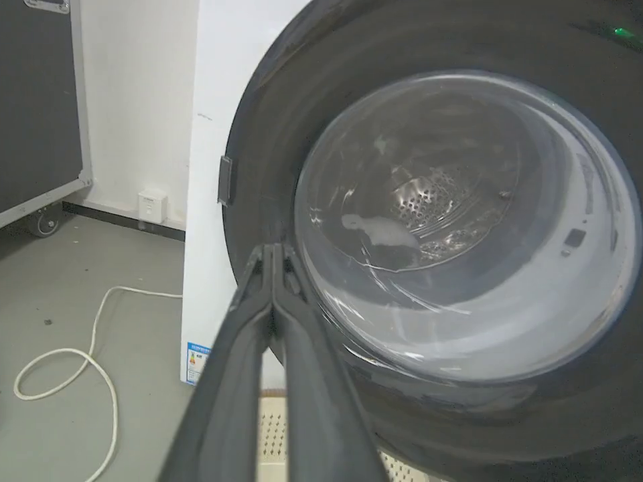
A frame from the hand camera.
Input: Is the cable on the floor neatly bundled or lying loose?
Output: Lying loose
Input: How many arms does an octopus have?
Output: Eight
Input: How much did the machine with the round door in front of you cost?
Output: Can't tell from the photo
Input: What distance separates the point at (152, 350) from the camera? Tell me briefly.
Output: 69 cm from the camera.
Input: Looking at this photo, is the point at (90, 114) or the handle at (225, 179) farther from where the picture was taken? Tell me briefly.
Output: It would be the point at (90, 114).
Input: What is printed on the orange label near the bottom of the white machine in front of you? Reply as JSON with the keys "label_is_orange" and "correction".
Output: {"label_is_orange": false, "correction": "The label near the bottom of the machine is blue and white, not orange, and its print is too small to read."}
